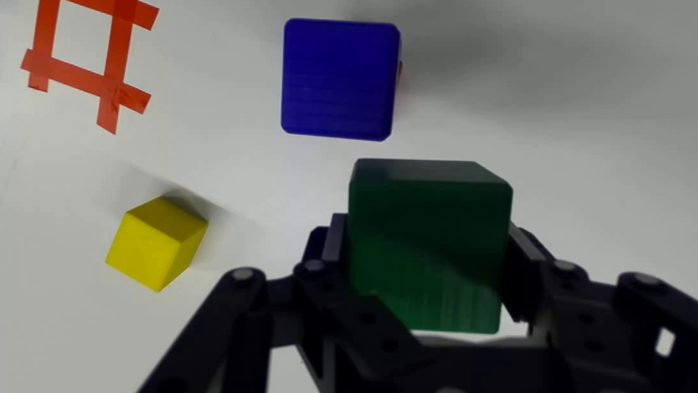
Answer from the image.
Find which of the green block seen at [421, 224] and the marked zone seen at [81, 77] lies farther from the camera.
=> The marked zone.
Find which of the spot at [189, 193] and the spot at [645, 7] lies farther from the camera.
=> The spot at [189, 193].
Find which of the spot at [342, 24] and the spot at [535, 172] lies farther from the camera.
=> The spot at [535, 172].
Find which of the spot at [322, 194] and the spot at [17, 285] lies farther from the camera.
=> The spot at [17, 285].
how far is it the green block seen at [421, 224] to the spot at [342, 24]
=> 9.3 centimetres.
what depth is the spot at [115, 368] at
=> 42.5 centimetres.
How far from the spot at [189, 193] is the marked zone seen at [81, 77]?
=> 13.2 centimetres.
